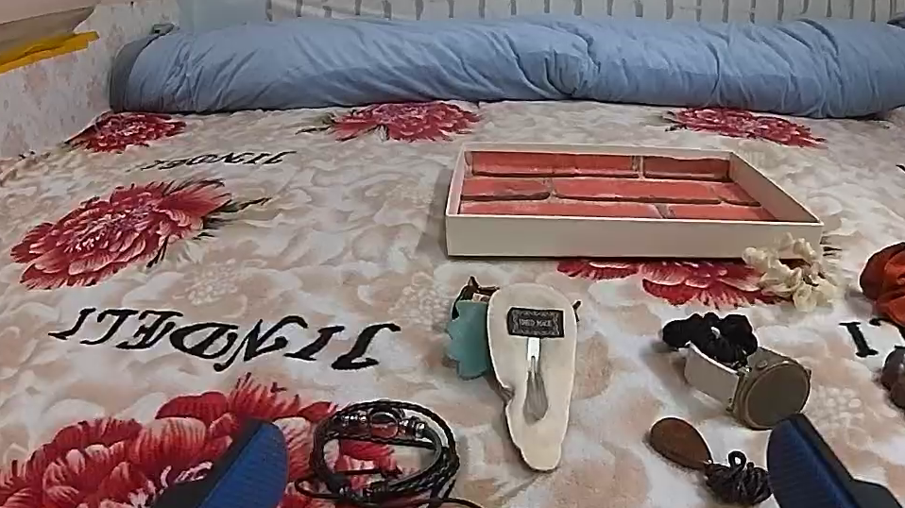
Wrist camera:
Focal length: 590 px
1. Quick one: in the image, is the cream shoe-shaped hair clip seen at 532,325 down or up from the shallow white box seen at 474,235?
down
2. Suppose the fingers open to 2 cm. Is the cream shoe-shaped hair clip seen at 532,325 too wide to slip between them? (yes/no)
yes
